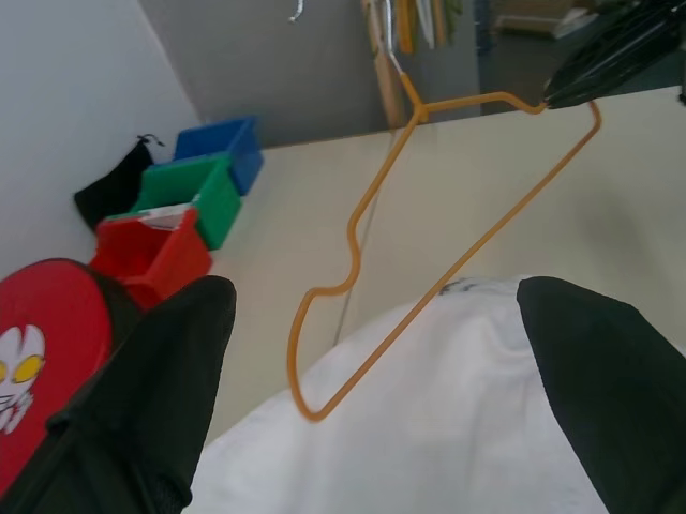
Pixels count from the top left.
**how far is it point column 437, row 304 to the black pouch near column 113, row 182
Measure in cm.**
48.9 centimeters

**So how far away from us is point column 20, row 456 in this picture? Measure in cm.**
27.6 centimeters

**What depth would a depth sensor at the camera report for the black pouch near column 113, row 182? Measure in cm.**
57.9 centimeters

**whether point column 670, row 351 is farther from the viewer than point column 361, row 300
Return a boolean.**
False

